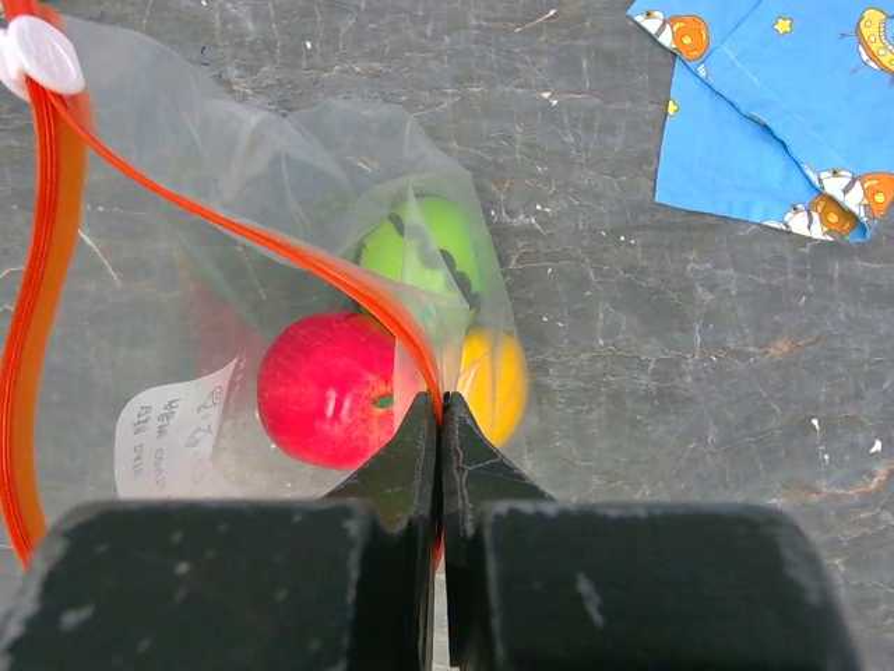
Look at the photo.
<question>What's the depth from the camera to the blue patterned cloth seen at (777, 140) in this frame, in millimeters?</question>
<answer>Roughly 377mm.</answer>
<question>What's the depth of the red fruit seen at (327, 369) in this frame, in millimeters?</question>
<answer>Roughly 257mm.</answer>
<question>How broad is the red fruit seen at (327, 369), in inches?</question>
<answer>Around 2.6in across.</answer>
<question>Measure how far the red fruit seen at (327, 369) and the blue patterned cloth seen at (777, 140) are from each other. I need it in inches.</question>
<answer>That's roughly 13.7in.</answer>
